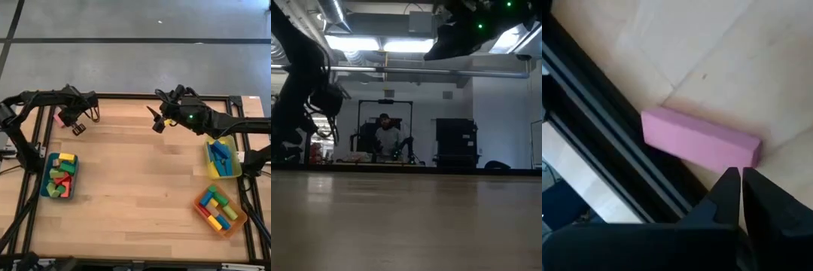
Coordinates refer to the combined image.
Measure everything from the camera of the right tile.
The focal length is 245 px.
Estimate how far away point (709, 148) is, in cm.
14.1
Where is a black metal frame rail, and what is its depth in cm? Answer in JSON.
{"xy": [598, 143], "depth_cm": 20.3}
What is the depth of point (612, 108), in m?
0.169
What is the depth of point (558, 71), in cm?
16.6
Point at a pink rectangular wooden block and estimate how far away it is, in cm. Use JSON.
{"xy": [699, 141], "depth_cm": 14.2}
